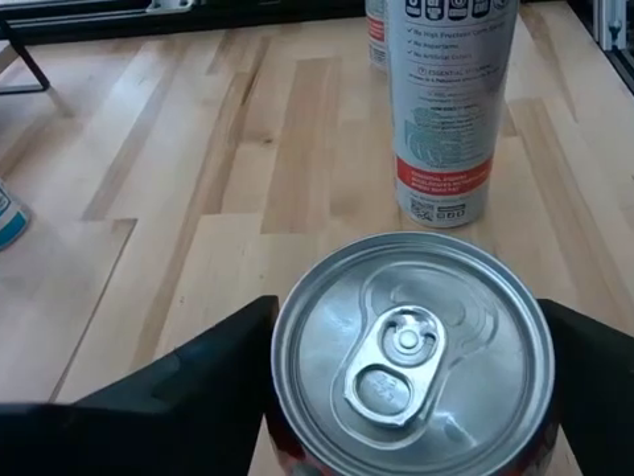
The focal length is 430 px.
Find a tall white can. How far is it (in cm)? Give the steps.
Location: (449, 107)
Endpoints: (392, 113), (501, 113)
Size in the image = 501 - 392 = 109 px
True size: about 5.2 cm
Distance = focal length * true size / size in the image = 430 * 5.2 / 109 = 20.5 cm
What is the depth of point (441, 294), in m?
0.09
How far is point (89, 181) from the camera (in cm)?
31.5
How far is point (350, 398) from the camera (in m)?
0.07
